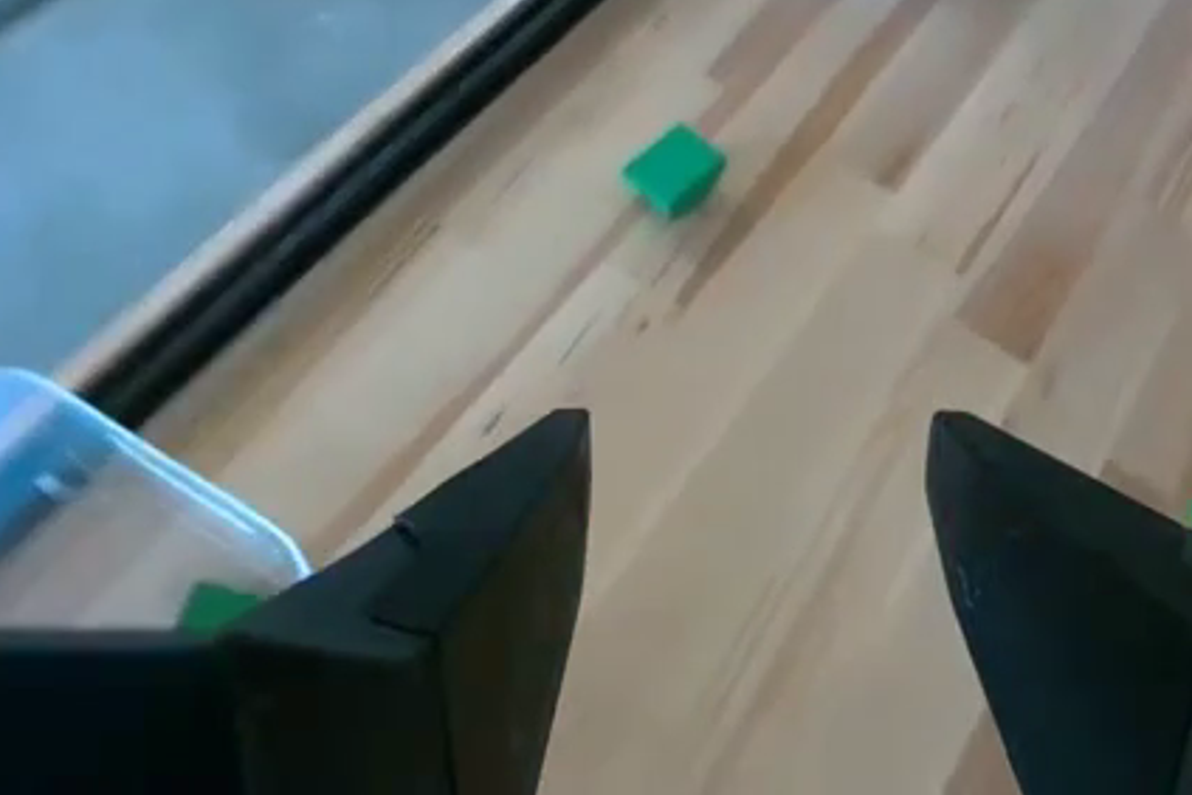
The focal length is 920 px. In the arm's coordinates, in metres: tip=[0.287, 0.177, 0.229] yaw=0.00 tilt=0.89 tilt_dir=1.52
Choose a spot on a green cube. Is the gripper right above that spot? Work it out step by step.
Green cube: pixel (674, 173)
Spot straight below the gripper: (682, 712)
Error right in the image ≈ -0.006 m
Error up in the image ≈ 0.218 m
Image right, in the arm's axes = (cos(yaw), sin(yaw)) = (cos(0.00), sin(0.00)) = (1.000, 0.000)
Image up, in the arm's axes = (-sin(yaw), cos(yaw)) = (0.000, 1.000)
Move = error right · image right + error up · image up = -0.006 · (1.000, 0.000) + 0.218 · (0.000, 1.000) = (-0.006, 0.218) m
New position = tip + move = (0.287, 0.177) + (-0.006, 0.218) = (0.281, 0.395) m
Length of the move = √((-0.006)² + 0.218²) = 0.218 m
Lined up (within 0.02 m)? 0.218 ≥ 0.02, so no
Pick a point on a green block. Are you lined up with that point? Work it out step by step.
Green block: pixel (212, 596)
Spot straight below the gripper: (682, 712)
Error right in the image ≈ -0.166 m
Error up in the image ≈ 0.035 m
Image right, in the arm's axes = (cos(yaw), sin(yaw)) = (cos(0.00), sin(0.00)) = (1.000, 0.000)
Image up, in the arm's axes = (-sin(yaw), cos(yaw)) = (0.000, 1.000)
Move = error right · image right + error up · image up = -0.166 · (1.000, 0.000) + 0.035 · (0.000, 1.000) = (-0.166, 0.035) m
New position = tip + move = (0.287, 0.177) + (-0.166, 0.035) = (0.121, 0.212) m
Length of the move = √((-0.166)² + 0.035²) = 0.170 m
Lined up (within 0.02 m)? 0.170 ≥ 0.02, so no
